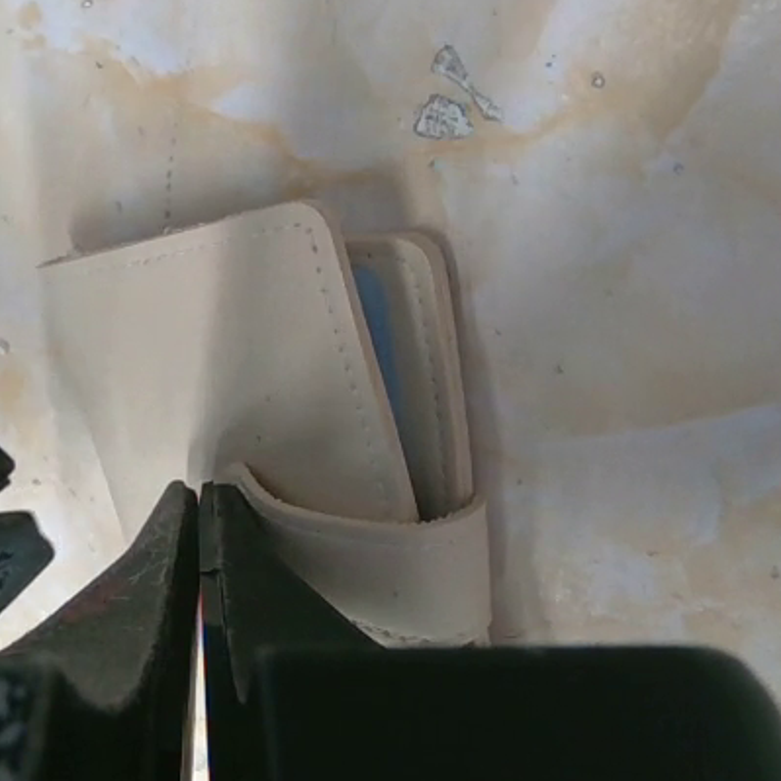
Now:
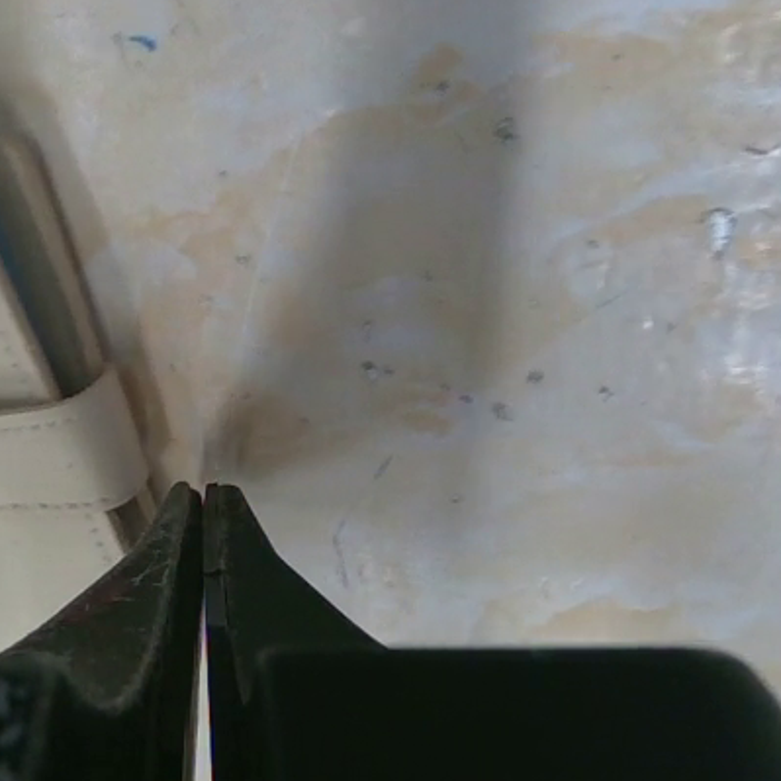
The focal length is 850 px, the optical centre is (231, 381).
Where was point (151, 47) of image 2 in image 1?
out of view
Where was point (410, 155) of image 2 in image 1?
out of view
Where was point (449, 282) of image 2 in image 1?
out of view
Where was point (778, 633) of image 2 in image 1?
out of view
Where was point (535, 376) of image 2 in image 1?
out of view
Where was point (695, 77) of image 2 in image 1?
out of view
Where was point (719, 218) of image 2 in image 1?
out of view
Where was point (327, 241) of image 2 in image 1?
out of view
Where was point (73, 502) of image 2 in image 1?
hidden
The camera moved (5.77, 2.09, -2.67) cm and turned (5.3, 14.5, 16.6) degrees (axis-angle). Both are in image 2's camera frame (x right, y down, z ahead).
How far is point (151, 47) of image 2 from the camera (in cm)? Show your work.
Match in image 1: out of view, so can't triangulate
Depth by eye ≈ 12.3 cm
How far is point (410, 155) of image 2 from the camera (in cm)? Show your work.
Match in image 1: out of view, so can't triangulate
Depth by eye ≈ 11.9 cm
